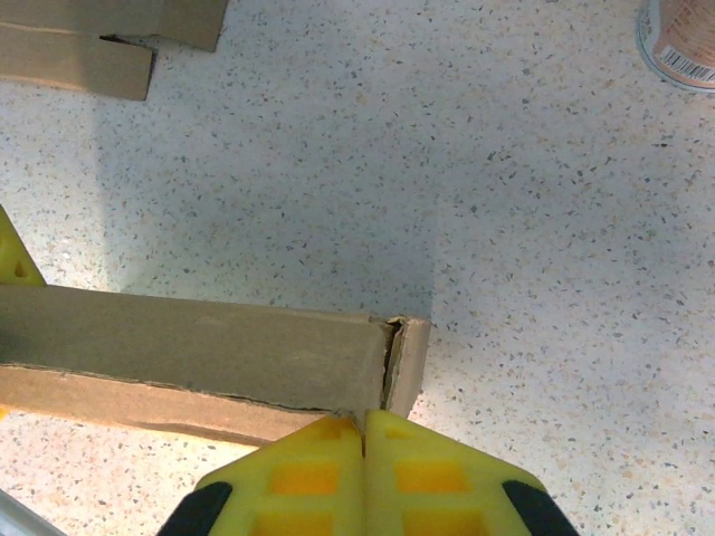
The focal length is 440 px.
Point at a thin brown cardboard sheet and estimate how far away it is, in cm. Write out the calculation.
Location: (97, 66)
Edges: (68, 89), (77, 35)
Size in the image = √((77 - 68)² + (89 - 35)²) = 55 px
Physical size ≈ 3.7 cm
Distance = focal length · physical size / size in the image = 440 · 3.7 / 55 = 29.6 cm
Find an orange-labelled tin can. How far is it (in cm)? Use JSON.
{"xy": [676, 28], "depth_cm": 20.4}
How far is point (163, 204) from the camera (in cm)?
28.8
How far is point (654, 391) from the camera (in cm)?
21.8
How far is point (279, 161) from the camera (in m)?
0.27
